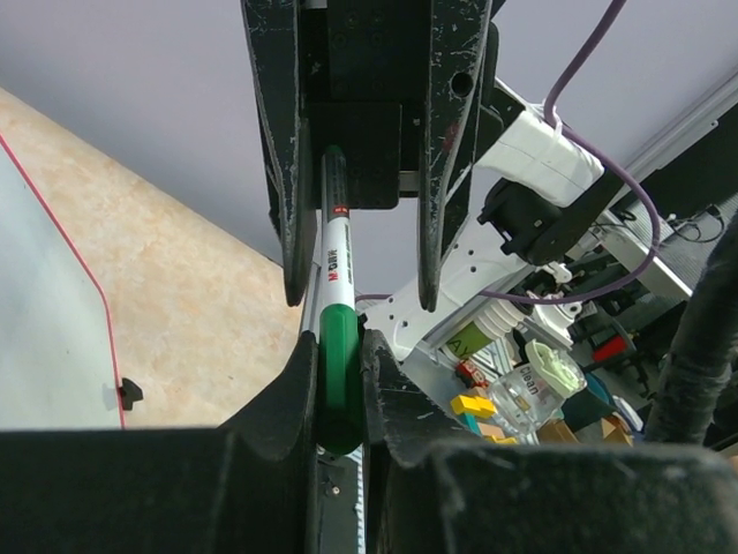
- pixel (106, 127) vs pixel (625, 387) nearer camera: pixel (106, 127)
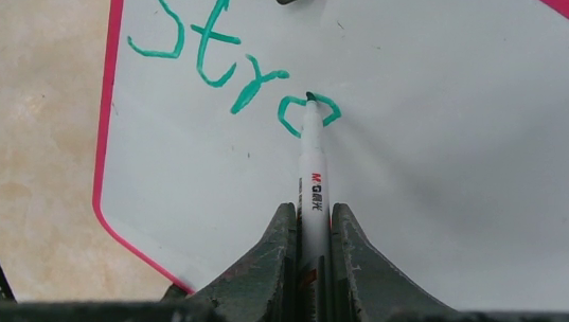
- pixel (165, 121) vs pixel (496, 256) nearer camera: pixel (496, 256)
